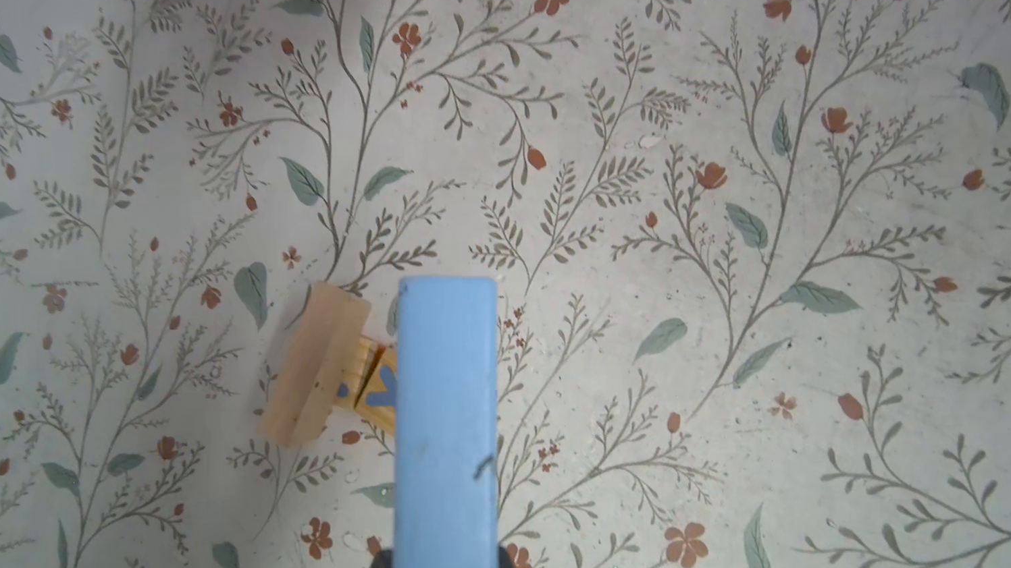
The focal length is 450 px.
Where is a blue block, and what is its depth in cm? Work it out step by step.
Location: (445, 469)
Endpoints: (396, 500), (496, 500)
Size in pixels = 496 - 396 = 100 px
Actual size: about 1.5 cm
Distance = focal length * actual size / size in pixels = 450 * 1.5 / 100 = 6.8 cm
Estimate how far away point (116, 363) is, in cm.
25.2
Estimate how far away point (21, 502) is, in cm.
25.3
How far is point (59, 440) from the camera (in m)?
0.253
